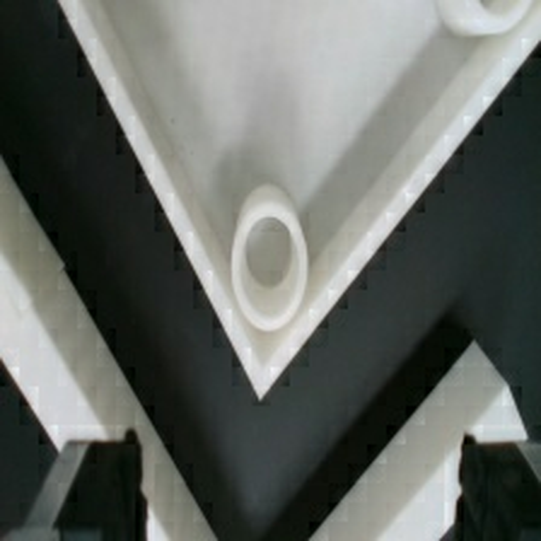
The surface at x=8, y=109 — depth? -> 17.4 cm
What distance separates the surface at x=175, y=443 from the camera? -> 20.7 cm
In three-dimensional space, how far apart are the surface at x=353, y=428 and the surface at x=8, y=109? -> 19.1 cm
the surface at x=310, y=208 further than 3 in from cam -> yes
